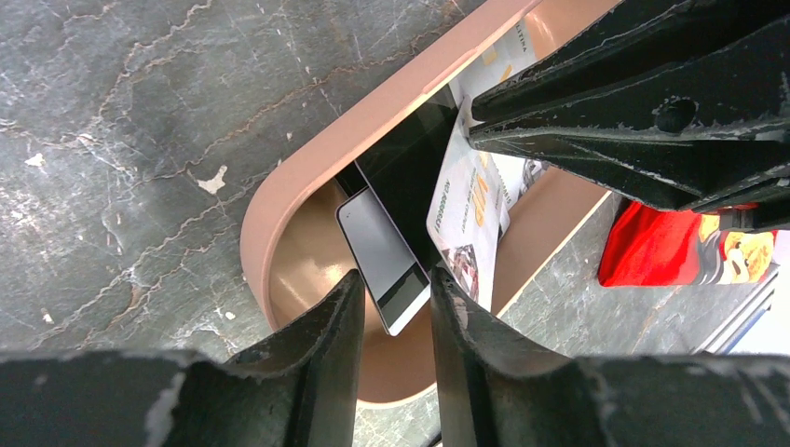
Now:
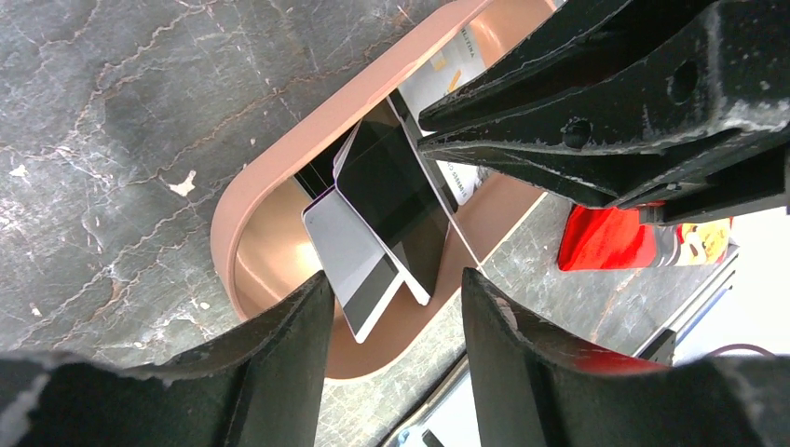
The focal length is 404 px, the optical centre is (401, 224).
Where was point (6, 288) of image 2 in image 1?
[15, 291]
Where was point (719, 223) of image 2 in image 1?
[762, 240]
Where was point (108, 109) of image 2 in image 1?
[136, 94]
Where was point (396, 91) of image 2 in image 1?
[449, 83]
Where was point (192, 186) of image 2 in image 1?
[222, 183]
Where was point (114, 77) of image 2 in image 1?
[143, 59]
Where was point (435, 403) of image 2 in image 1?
hidden
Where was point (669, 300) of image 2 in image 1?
[707, 320]
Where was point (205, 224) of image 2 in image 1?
[234, 226]
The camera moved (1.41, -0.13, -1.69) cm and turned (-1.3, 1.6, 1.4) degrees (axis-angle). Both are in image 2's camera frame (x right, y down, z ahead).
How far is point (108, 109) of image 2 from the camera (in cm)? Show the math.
Same point in image 1: (136, 94)
Lens distortion: small
Corrected for the turn = (136, 94) rotated by (1.3, -1.6, -1.4) degrees = (114, 88)
Shift in y = 88 - 109 = -21 px
Pixels from centre = 88 - 224 = -136 px
Depth = (focal length * move down - pixels from centre * move ahead) / shift = (404 * (-0.13) - (-136) * (-1.69)) / (-21) = (-52.52 - 229.84) / (-21) = -282.36 / (-21) = 13.4 cm
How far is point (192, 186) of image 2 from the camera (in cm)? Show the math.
Same point in image 1: (222, 183)
Lens distortion: small
Corrected for the turn = (222, 183) rotated by (1.3, -1.6, -1.4) degrees = (207, 178)
Shift in x = 207 - 192 = 15 px
Pixels from centre = 207 - 401 = -194 px
Depth = (focal length * move right - pixels from centre * move ahead) / shift = (404 * 1.41 - (-194) * (-1.69)) / 15 = (569.64 - 327.86) / 15 = 241.78 / 15 = 16.1 cm
